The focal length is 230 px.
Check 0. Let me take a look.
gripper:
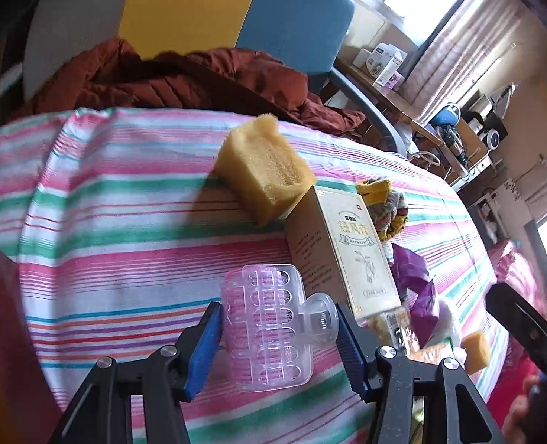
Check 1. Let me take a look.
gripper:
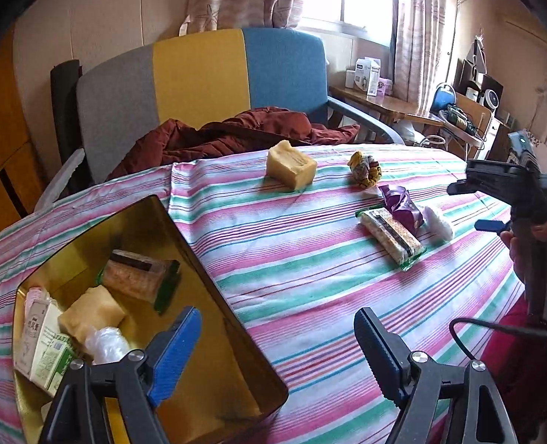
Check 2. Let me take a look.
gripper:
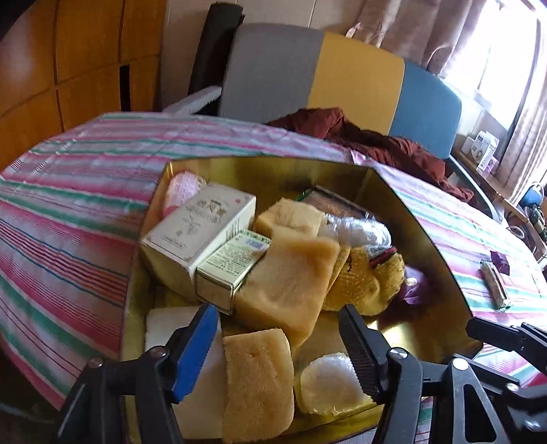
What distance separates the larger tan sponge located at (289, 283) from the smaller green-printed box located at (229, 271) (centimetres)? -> Approx. 4.0 centimeters.
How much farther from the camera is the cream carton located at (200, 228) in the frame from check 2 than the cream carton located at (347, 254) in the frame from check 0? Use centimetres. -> 2.9 centimeters.
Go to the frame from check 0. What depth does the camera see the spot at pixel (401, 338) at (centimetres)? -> Approx. 15.5 centimeters.
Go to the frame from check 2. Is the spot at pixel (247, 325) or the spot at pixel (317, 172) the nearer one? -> The spot at pixel (247, 325).
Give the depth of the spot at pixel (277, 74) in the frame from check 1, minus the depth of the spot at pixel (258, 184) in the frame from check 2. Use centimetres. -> 53.8 centimeters.
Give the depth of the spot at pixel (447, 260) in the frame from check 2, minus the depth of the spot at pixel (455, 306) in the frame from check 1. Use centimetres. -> 7.0 centimeters.
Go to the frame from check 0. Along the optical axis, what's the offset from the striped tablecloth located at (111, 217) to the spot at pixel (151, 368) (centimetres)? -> Approx. -7.5 centimeters.
